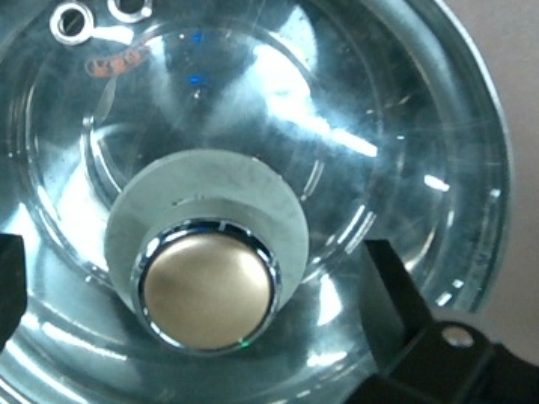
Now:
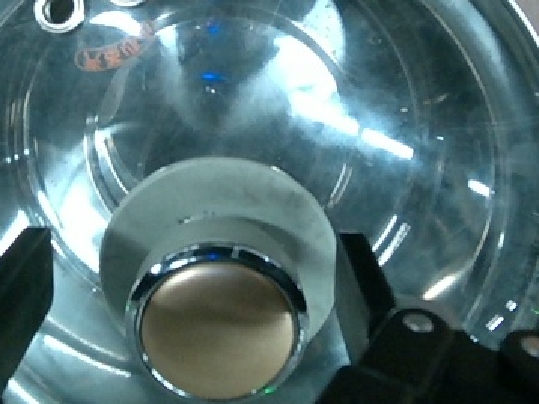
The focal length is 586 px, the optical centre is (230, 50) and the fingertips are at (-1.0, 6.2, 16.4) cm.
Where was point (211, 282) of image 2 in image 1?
[202, 250]
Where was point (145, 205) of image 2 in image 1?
[144, 190]
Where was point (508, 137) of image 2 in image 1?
[455, 137]
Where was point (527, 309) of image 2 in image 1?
[471, 286]
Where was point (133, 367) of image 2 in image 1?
[126, 348]
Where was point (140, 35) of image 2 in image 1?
[134, 45]
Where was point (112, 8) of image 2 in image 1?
[116, 23]
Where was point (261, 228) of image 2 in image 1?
[243, 208]
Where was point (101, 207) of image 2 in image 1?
[95, 200]
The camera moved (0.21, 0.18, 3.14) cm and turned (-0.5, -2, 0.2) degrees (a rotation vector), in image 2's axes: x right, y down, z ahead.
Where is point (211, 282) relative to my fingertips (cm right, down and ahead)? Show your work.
In image 1: (202, 250)
Lens distortion: small
With the camera's turn undone = (202, 250) rotated by (0.5, 2, -0.2) degrees = (223, 244)
Parallax in y = 244 - 282 = -38 px
Pixels from centre = 244 - 50 = 194 px
Depth = (focal length × move down - pixels from centre × move ahead) / parallax = (586 × 0.18 - 194 × 3.14) / (-38) = (105.48 - 609.16) / (-38) = -503.68 / (-38) = 13.3 cm
Right of the camera = (x - centre x) × depth / focal length = (211 - 230) × 13.3 / 586 = -0.4 cm
Down from the camera = (y - centre y) × depth / focal length = (282 - 50) × 13.3 / 586 = 5.3 cm
Offset = (right, down, depth) - fingertips = (-0.4, 5.3, 13.3) - (-1.0, 6.2, 16.4) = (0.6, -0.9, -3.1) cm
Is that point where the fingertips would close? maybe
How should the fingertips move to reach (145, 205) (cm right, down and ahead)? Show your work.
In image 1: (144, 190)
Lens distortion: small
With the camera's turn undone = (144, 190) rotated by (0.5, 2, -0.2) degrees = (165, 184)
Parallax in y = 184 - 205 = -21 px
Pixels from centre = 184 - 50 = 134 px
Depth = (focal length × move down - pixels from centre × move ahead) / parallax = (586 × 0.18 - 134 × 3.14) / (-21) = (105.48 - 420.76) / (-21) = -315.28 / (-21) = 15.0 cm
Right of the camera = (x - centre x) × depth / focal length = (145 - 230) × 15.0 / 586 = -2.2 cm
Down from the camera = (y - centre y) × depth / focal length = (205 - 50) × 15.0 / 586 = 4.0 cm
Offset = (right, down, depth) - fingertips = (-2.2, 4.0, 15.0) - (-1.0, 6.2, 16.4) = (-1.2, -2.2, -1.4) cm
Is that point where the fingertips would close? no
